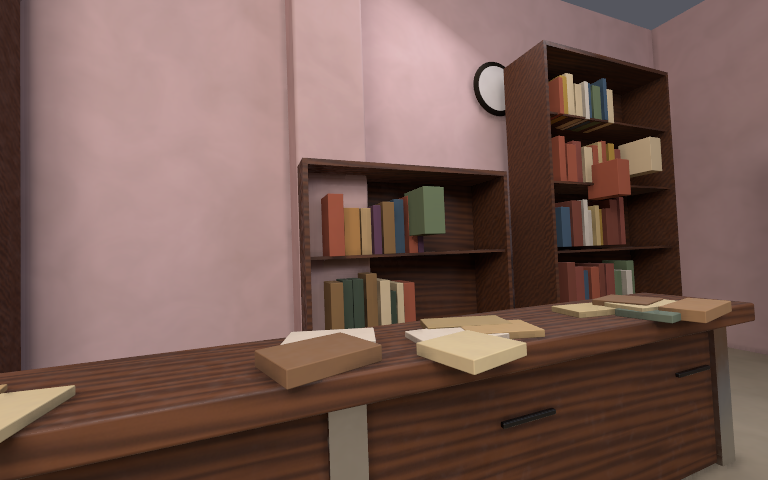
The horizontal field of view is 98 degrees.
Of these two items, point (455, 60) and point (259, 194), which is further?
point (455, 60)

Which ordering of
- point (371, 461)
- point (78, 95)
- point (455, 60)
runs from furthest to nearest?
point (455, 60) > point (78, 95) > point (371, 461)

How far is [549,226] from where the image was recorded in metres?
2.229

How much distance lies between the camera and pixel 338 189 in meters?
1.871

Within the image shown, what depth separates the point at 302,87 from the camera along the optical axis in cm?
182.2

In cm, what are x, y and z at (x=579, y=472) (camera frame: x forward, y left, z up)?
(116.7, -67.8, -80.6)

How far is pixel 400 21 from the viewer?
2438 millimetres

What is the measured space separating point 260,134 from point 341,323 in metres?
1.243

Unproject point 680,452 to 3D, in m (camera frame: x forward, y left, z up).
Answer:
(1.378, -1.214, -0.870)

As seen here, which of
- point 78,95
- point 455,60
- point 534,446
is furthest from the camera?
point 455,60

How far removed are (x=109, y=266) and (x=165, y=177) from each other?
1.769 ft

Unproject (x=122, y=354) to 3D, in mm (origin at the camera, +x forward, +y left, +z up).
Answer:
(1744, 1355, -593)

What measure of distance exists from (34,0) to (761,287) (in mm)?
5288

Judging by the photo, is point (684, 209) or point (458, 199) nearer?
point (458, 199)

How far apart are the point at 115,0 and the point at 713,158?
4684 millimetres

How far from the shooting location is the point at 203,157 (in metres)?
1.924

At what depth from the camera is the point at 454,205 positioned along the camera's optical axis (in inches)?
91.82

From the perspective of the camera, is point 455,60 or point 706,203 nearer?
point 455,60

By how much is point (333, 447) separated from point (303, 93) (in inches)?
65.65

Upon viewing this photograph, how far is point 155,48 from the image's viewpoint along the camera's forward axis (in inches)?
73.23

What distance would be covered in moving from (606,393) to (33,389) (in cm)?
169.0

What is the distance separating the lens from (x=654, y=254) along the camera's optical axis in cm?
284.1

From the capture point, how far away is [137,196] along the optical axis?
1.799m
